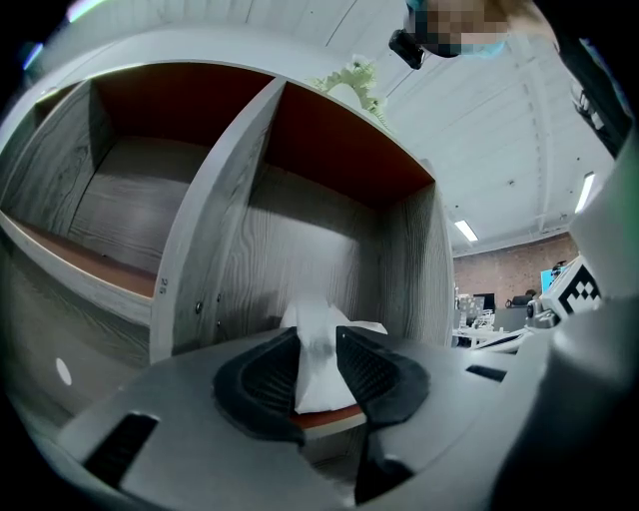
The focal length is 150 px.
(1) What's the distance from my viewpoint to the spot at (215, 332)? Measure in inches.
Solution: Approximately 5.6 inches.
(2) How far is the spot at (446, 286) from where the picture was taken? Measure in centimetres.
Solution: That's 15.4 centimetres.
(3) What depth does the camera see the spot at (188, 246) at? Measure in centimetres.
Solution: Estimated at 5.0 centimetres.
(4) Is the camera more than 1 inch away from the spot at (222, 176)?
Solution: yes
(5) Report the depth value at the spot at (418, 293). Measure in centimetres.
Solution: The spot at (418, 293) sits about 18.8 centimetres away.
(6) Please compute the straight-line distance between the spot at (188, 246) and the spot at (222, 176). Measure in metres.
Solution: Roughly 0.040 metres in a straight line.
